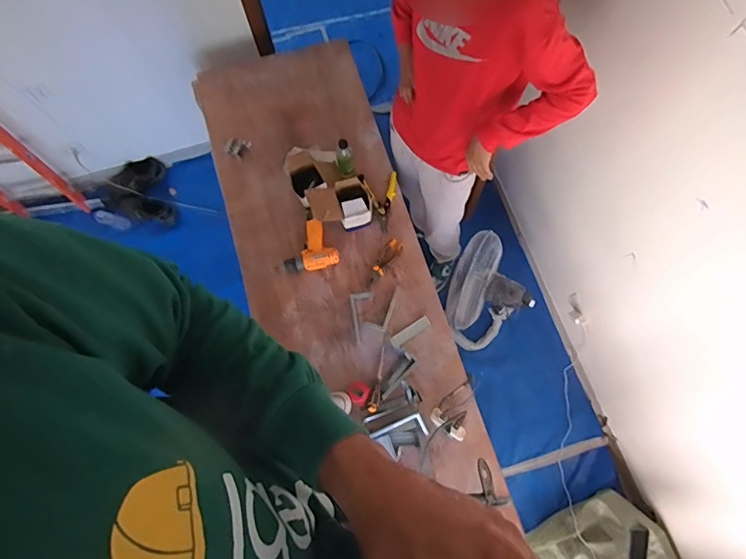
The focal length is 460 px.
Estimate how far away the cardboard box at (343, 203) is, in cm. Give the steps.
Endpoints: (311, 214), (371, 198)
Actual span: about 20.6 cm
Apparent span = sqrt((371 - 311)^2 + (214 - 198)^2) = 62 px
Depth = focal length * actual span / apparent span = 460 * 20.6 / 62 = 152.8 cm
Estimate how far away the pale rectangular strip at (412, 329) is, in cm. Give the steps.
Endpoints: (392, 345), (429, 319)
Actual span: about 14.5 cm
Apparent span = sqrt((429 - 392)^2 + (345 - 319)^2) = 45 px
Depth = focal length * actual span / apparent span = 460 * 14.5 / 45 = 148.2 cm
